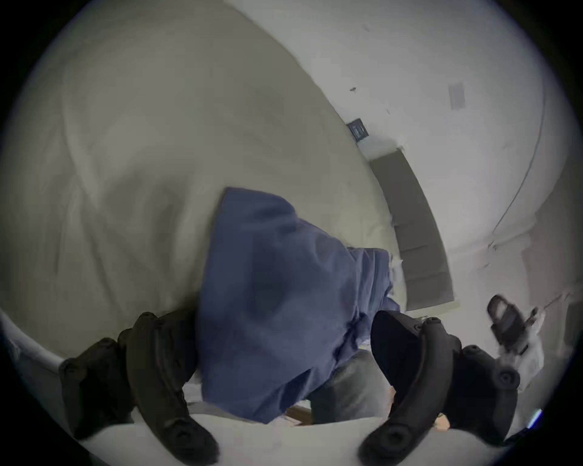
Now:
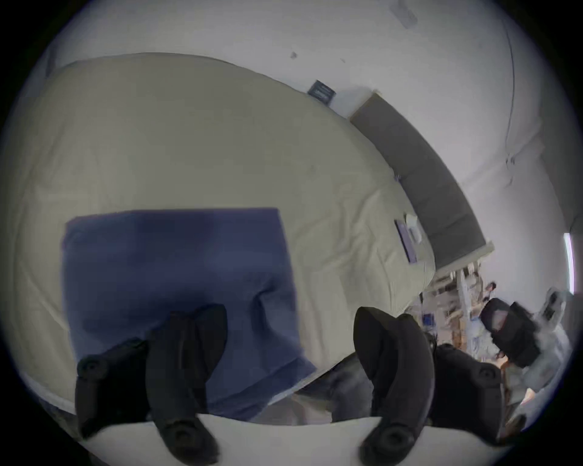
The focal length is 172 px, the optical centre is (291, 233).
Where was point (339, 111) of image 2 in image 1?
[364, 151]
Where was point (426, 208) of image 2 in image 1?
[410, 257]
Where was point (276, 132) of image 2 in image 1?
[333, 143]
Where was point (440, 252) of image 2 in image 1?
[410, 298]
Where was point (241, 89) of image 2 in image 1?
[311, 95]
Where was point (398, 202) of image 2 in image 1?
[389, 244]
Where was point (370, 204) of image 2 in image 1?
[375, 233]
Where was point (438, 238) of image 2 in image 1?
[412, 286]
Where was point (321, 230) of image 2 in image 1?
[351, 230]
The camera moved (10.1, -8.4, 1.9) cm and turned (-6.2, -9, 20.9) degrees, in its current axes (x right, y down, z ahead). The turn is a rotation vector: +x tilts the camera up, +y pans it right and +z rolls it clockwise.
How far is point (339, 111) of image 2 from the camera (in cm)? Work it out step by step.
In image 1: (364, 151)
Lens distortion: too large to triangulate
Depth ≈ 102.7 cm
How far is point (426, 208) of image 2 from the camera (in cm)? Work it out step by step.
In image 1: (410, 257)
Lens distortion: too large to triangulate
Depth ≈ 65.5 cm
